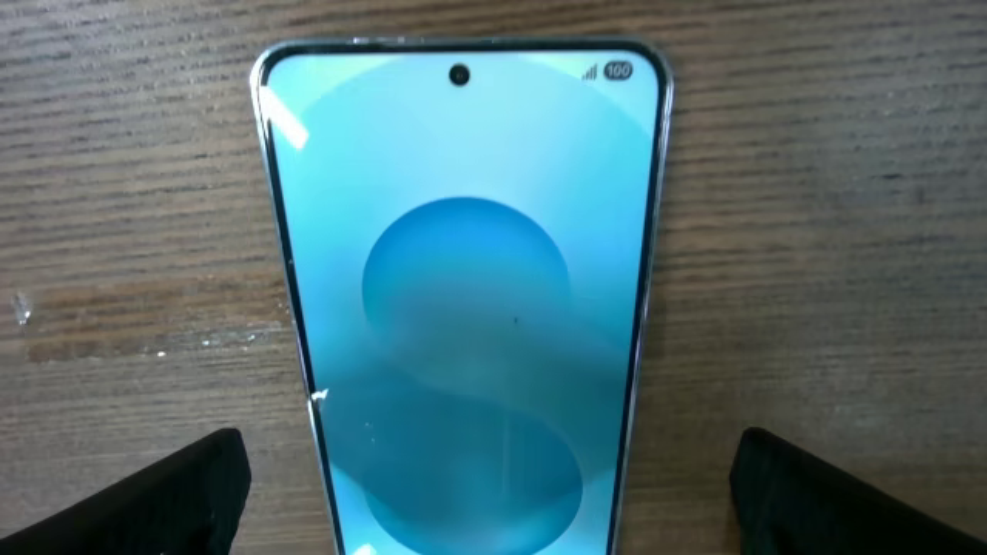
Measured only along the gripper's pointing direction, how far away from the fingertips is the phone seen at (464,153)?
2.4 cm.
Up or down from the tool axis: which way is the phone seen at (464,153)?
Up.
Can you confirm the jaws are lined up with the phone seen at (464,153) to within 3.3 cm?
No.
